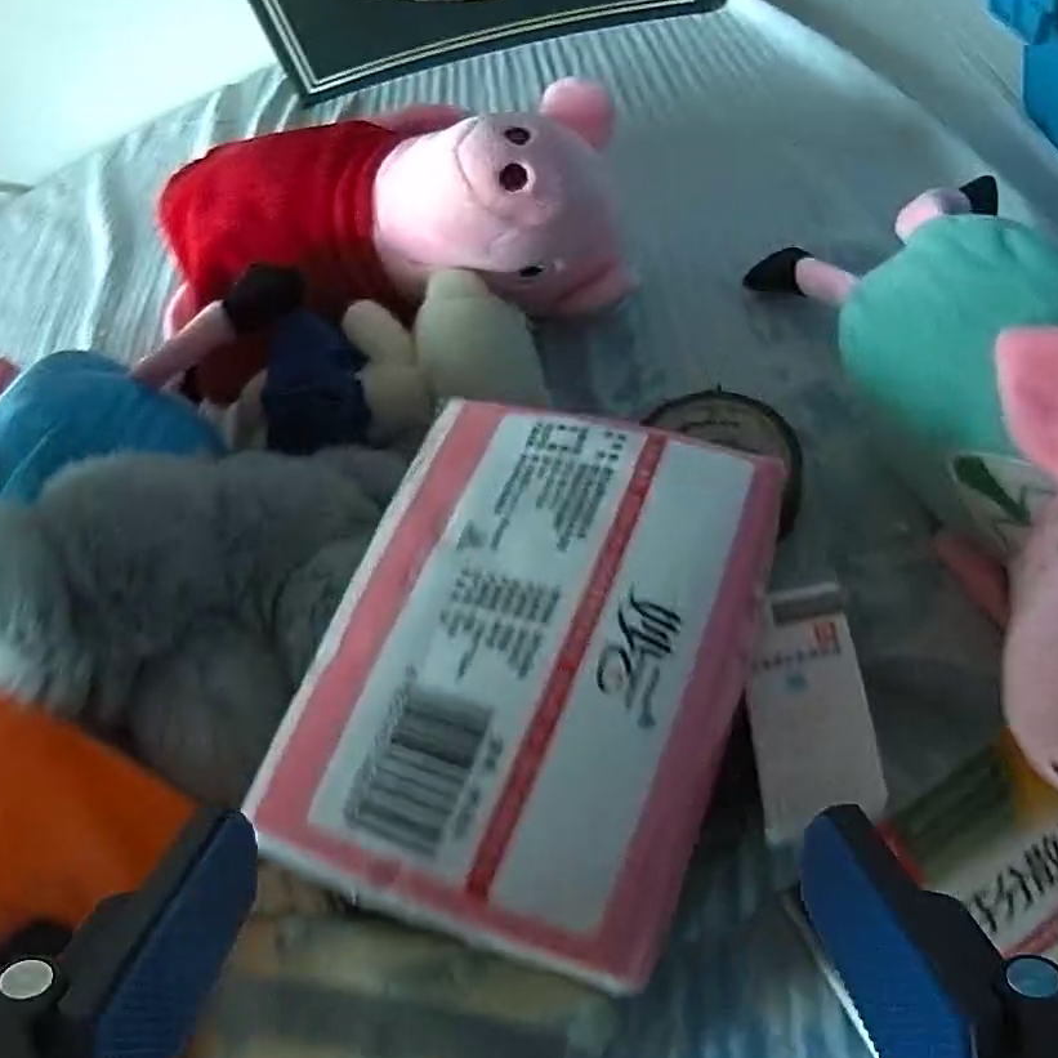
I need the width of the tissue box at (x=492, y=759).
87 mm

ok so the tissue box at (x=492, y=759) and the grey plush at (x=156, y=602), which one is further away from the camera in this shot
the grey plush

